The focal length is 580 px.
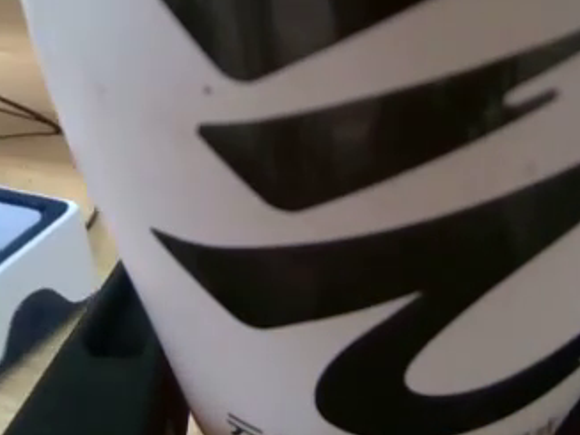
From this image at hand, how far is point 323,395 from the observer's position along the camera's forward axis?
0.208 feet

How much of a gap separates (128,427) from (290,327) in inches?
1.15

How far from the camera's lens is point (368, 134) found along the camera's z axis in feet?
0.14

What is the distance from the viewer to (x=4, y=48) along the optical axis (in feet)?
2.38

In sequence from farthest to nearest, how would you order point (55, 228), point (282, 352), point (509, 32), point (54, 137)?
point (54, 137) → point (55, 228) → point (282, 352) → point (509, 32)

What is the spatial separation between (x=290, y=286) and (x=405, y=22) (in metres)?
0.03

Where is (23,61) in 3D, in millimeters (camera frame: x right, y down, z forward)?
(-323, -190, 719)

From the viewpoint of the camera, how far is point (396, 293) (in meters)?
0.05

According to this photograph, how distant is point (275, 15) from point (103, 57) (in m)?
0.01

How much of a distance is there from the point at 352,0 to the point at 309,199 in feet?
0.05

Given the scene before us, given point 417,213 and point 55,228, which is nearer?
point 417,213

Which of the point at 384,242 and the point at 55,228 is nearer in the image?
the point at 384,242

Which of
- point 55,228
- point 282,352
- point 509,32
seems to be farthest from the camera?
point 55,228

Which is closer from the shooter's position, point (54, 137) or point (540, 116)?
point (540, 116)

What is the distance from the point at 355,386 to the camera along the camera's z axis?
6.2cm

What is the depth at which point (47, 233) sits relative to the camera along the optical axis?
340 millimetres

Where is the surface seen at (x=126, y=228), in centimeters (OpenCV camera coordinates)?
(-1.6, 0.1, 6.0)

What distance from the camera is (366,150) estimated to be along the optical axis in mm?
44

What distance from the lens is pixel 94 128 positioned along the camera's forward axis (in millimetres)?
53

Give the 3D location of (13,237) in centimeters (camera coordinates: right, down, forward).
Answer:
(-15.7, 1.1, 33.9)

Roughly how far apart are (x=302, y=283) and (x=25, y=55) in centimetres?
76.4

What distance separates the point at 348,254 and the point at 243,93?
0.02m

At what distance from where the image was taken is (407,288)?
2.07 inches
